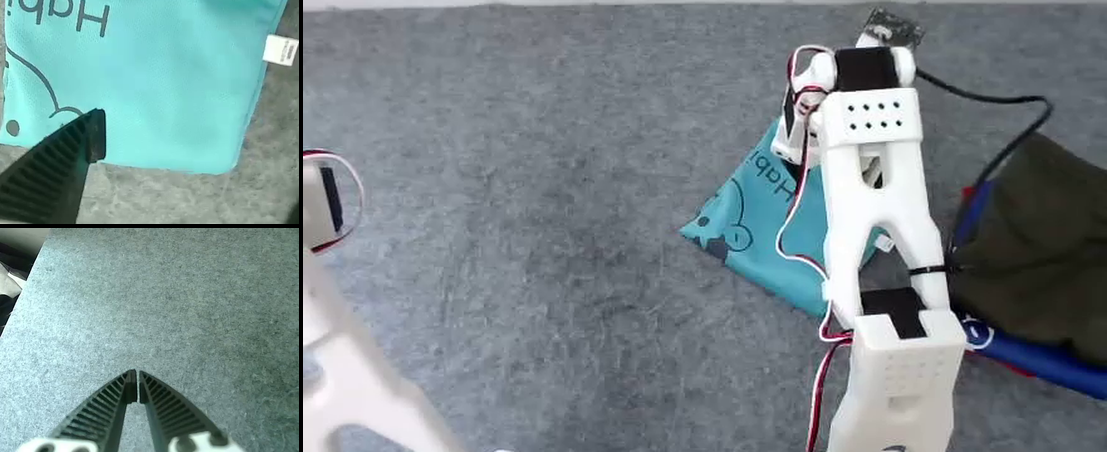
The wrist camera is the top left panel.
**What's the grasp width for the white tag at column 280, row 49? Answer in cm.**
1.8 cm

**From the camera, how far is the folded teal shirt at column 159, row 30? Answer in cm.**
20.0 cm

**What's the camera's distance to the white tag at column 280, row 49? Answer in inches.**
7.7 in

